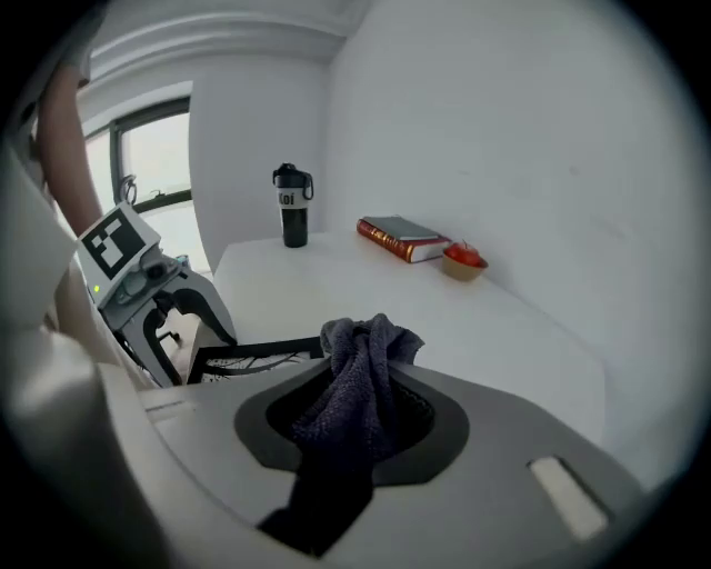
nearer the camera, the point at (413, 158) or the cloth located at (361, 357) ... the cloth located at (361, 357)
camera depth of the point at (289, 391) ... 6.2 centimetres
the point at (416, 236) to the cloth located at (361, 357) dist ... 41.0 centimetres
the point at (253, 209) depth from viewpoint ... 118.8 centimetres
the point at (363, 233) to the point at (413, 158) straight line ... 32.9 centimetres
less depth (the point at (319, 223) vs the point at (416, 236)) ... the point at (416, 236)
